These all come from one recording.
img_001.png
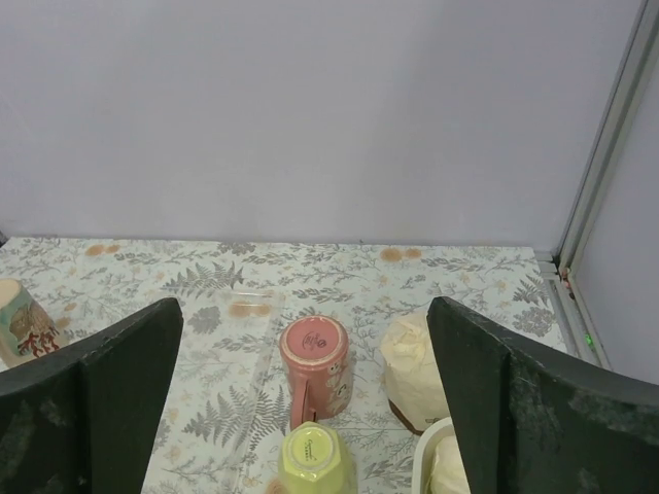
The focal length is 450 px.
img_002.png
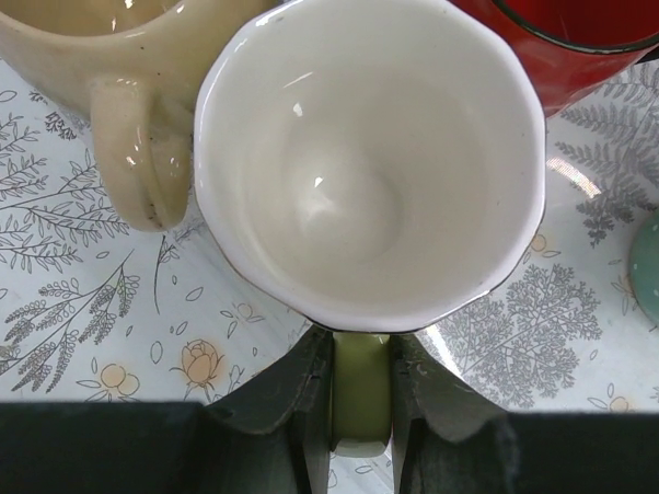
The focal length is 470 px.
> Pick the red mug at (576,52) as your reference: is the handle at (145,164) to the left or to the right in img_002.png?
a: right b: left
b
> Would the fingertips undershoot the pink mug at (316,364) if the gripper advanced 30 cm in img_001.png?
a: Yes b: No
b
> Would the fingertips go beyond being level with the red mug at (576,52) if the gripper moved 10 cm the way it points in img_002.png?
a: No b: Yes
b
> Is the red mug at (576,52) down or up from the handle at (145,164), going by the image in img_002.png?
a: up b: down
a
